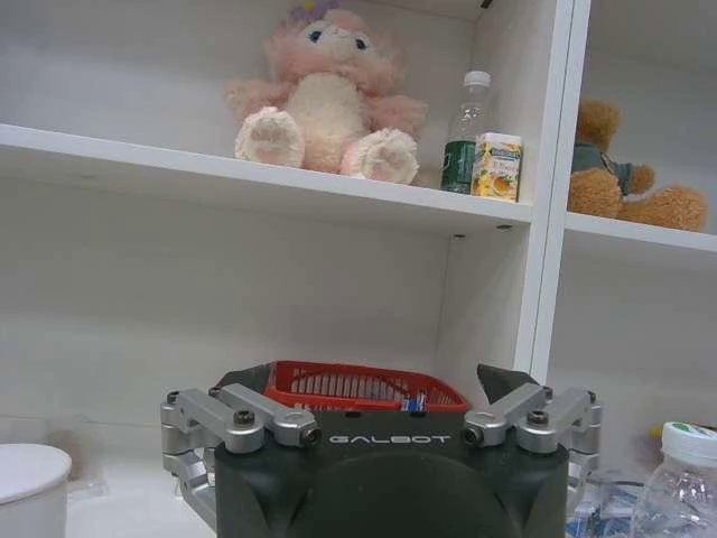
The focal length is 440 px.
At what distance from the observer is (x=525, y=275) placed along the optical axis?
0.450 metres

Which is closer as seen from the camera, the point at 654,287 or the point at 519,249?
the point at 519,249

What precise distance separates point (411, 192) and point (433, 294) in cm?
28.5

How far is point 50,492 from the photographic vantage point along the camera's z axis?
28.8 cm

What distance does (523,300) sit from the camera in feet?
1.476

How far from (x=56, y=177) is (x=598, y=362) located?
2.740ft

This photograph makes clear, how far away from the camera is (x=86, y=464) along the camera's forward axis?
0.485 meters

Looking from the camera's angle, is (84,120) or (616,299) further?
(616,299)

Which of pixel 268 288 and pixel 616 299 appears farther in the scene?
pixel 616 299

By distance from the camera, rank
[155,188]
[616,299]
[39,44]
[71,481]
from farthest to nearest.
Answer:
[616,299]
[39,44]
[155,188]
[71,481]

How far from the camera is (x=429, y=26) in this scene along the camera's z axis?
0.675 m

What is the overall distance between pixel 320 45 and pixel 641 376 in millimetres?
719

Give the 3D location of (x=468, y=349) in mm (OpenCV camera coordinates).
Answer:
(150, 99, 566)

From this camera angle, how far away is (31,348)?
607 millimetres

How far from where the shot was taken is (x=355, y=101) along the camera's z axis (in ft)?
1.776

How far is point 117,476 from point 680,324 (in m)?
0.867

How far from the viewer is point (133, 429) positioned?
61.1 cm

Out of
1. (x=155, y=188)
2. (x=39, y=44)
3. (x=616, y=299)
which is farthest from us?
(x=616, y=299)

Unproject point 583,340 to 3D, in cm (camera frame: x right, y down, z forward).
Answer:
(37.8, 11.1, 71.5)

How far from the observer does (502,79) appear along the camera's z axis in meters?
0.562

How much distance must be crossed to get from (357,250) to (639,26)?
53.5 centimetres

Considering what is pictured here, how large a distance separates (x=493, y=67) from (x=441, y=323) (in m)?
0.371

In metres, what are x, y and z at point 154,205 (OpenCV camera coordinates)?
(-0.284, -0.096, 0.625)
